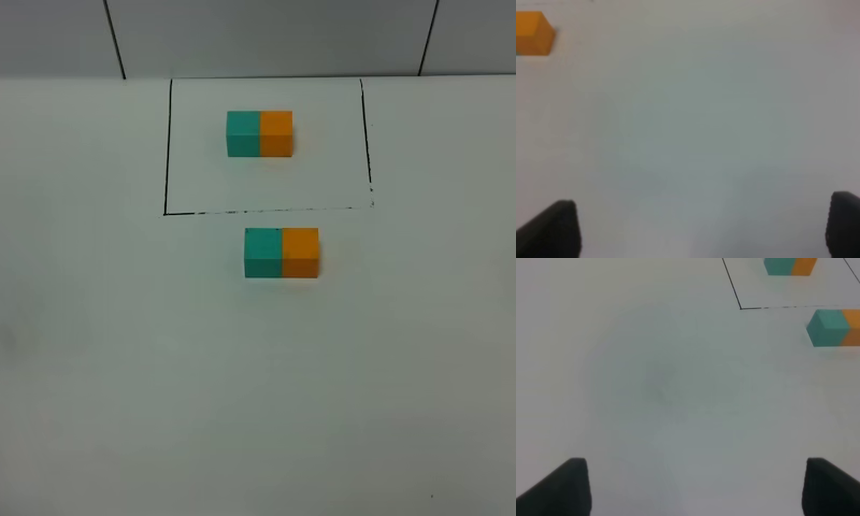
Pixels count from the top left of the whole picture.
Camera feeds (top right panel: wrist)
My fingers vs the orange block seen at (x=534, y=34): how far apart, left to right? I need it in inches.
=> 6.9 in to the left
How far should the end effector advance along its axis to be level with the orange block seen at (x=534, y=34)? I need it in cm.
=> about 31.1 cm
